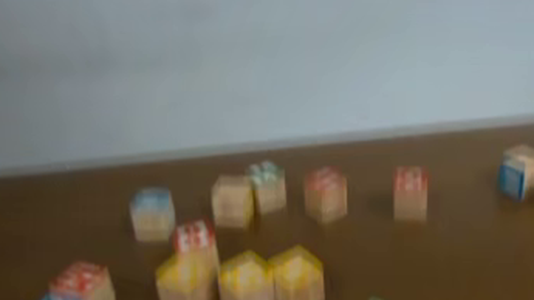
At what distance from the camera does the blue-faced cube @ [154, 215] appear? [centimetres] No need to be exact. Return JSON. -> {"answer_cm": 46}
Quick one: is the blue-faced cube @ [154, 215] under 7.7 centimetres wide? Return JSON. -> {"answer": true}
